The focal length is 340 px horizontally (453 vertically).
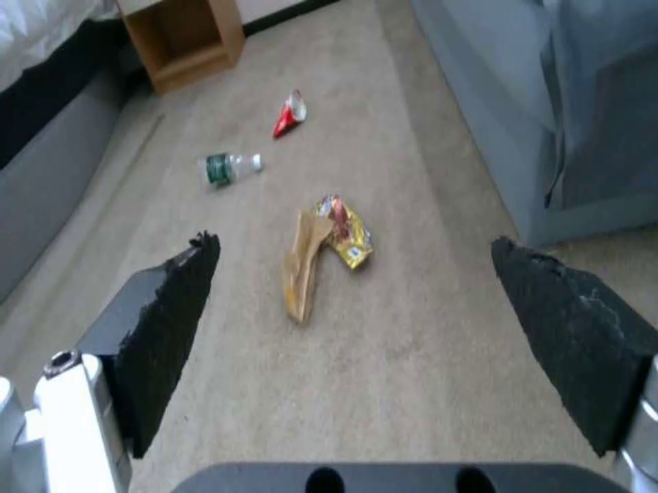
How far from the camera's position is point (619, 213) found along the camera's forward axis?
481 mm

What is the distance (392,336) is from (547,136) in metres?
0.291

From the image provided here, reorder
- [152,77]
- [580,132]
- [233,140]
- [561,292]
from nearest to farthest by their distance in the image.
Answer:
1. [561,292]
2. [580,132]
3. [233,140]
4. [152,77]

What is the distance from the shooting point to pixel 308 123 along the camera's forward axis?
101.2 cm

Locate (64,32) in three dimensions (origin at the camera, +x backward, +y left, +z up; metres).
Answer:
(-1.139, 0.911, 0.556)

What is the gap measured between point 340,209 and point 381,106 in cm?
36.6

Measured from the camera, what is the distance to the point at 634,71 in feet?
1.069

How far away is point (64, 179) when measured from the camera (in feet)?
3.597

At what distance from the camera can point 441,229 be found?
62.2cm

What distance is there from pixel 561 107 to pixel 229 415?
1.775ft

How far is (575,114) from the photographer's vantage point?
1.157ft

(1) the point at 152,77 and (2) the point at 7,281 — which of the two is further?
(1) the point at 152,77

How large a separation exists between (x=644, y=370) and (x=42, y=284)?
118.3 centimetres

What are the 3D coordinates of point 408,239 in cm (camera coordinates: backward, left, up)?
(-63.2, -14.9, 1.1)

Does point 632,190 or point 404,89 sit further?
point 404,89

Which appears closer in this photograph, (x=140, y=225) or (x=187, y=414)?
(x=187, y=414)

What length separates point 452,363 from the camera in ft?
1.550

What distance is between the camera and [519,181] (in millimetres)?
512

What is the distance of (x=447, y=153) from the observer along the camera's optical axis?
2.447 feet

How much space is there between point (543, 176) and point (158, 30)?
5.755ft

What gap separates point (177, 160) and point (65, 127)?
1.374ft

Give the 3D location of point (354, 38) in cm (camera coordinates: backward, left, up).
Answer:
(-132.2, -9.8, 62.6)

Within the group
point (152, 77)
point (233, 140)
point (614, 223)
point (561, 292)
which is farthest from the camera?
point (152, 77)
